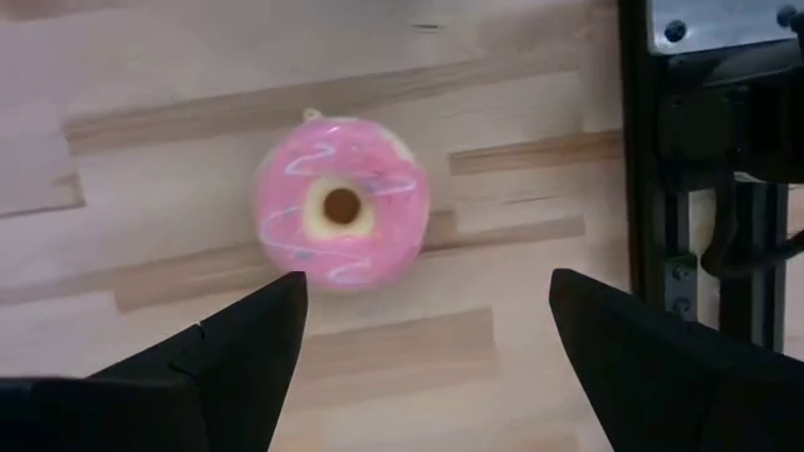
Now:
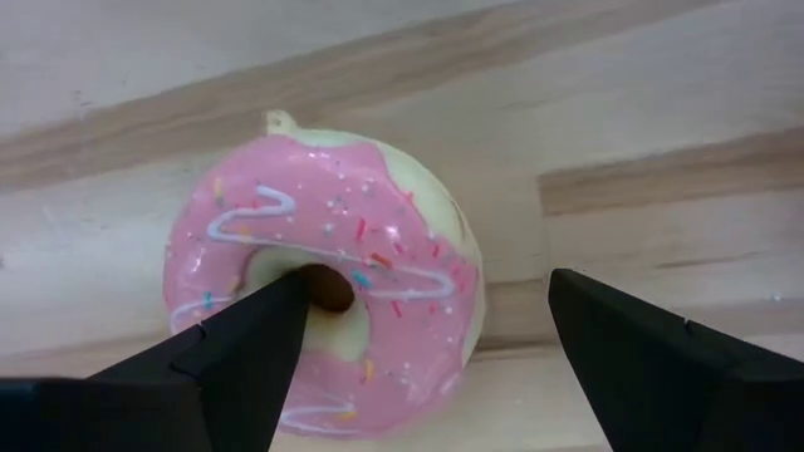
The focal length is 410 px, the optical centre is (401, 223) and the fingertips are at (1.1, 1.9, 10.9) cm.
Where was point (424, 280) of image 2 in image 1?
[401, 182]
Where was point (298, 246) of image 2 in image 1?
[336, 173]
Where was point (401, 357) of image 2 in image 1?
[392, 226]
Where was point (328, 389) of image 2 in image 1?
[355, 253]
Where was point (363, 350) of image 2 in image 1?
[372, 227]
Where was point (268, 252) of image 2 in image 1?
[318, 181]
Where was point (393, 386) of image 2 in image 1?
[390, 243]
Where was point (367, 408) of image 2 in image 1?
[377, 260]
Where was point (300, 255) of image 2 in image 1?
[335, 181]
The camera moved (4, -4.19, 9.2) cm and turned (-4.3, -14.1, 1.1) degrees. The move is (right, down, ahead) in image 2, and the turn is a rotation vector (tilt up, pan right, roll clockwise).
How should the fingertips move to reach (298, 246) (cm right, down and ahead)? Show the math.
In image 1: (336, 173)
Lens distortion: small
With the camera's turn undone = (336, 173) rotated by (4.3, 14.1, -1.1) degrees = (436, 142)
Shift in x = 436 − 298 = 138 px
Pixels from centre = 436 − 401 = 35 px
Depth = (focal length × move right − pixels from centre × move ahead) ÷ shift = (410 × 4 − 35 × 9.2) ÷ 138 = (1640 − 322) ÷ 138 = 1318 ÷ 138 = 9.6 cm
Right of the camera = (x − centre x) × depth ÷ focal length = (298 − 401) × 9.6 ÷ 410 = -2.4 cm
Down from the camera = (y − centre y) × depth ÷ focal length = (246 − 223) × 9.6 ÷ 410 = 0.5 cm
From the fingertips = (right, down, depth) − fingertips = (-2.4, 0.5, 9.6) − (1.1, 1.9, 10.9) = (-3.5, -1.4, -1.3) cm
Would the fingertips close on that exact spot? maybe
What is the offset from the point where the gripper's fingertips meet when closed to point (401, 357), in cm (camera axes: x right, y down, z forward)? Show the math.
In image 1: (392, 226)
Lens distortion: small
With the camera's turn undone = (392, 226) rotated by (4.3, 14.1, -1.1) degrees = (494, 194)
Shift in y = 194 − 357 = -163 px
Pixels from centre = 194 − 223 = -29 px
Depth = (focal length × move down − pixels from centre × move ahead) ÷ shift = (410 × (-4.19) − (-29) × 9.2) ÷ (-163) = (-1717.9 − (-266.8)) ÷ (-163) = -1451.1 ÷ (-163) = 8.9 cm
Right of the camera = (x − centre x) × depth ÷ focal length = (401 − 401) × 8.9 ÷ 410 = 0.0 cm
Down from the camera = (y − centre y) × depth ÷ focal length = (357 − 223) × 8.9 ÷ 410 = 2.9 cm
From the fingertips = (right, down, depth) − fingertips = (0.0, 2.9, 8.9) − (1.1, 1.9, 10.9) = (-1.1, 1.0, -2.0) cm
Would the fingertips close on that exact spot? yes
